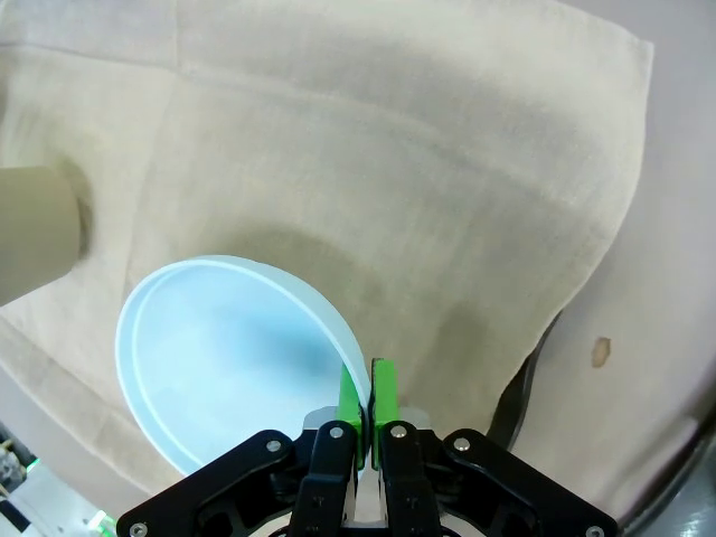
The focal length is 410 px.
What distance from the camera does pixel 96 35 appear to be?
0.166 metres

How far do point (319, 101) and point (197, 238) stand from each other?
88 mm

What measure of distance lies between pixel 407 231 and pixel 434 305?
1.38 inches

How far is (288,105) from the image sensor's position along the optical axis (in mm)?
161

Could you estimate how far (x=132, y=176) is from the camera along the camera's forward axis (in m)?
0.186

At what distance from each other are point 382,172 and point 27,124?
0.808 ft

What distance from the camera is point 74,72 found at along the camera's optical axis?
0.176 meters

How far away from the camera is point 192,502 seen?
0.086m

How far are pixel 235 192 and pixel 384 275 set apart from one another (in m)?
0.077

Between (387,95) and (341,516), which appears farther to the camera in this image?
(387,95)

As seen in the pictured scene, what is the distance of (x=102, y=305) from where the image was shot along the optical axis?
212 mm

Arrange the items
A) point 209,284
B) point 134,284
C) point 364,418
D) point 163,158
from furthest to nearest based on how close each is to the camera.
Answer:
point 134,284 > point 163,158 > point 209,284 > point 364,418

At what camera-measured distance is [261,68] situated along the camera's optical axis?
0.158 metres

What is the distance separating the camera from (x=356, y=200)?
6.54 inches

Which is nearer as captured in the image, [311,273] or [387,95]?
[387,95]

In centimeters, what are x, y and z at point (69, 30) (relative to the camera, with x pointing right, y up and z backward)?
(-18.1, 15.1, -16.8)

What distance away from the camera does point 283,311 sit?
0.161 m

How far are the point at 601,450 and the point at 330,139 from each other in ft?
0.691

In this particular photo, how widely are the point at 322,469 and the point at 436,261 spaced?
9.7 cm

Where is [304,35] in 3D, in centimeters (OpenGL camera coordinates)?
(-2.5, 10.1, -14.8)

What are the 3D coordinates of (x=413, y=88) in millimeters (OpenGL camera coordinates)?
(19, 72, -145)

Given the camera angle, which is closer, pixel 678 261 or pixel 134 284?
pixel 678 261

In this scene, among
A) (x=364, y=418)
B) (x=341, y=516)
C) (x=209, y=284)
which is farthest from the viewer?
(x=209, y=284)
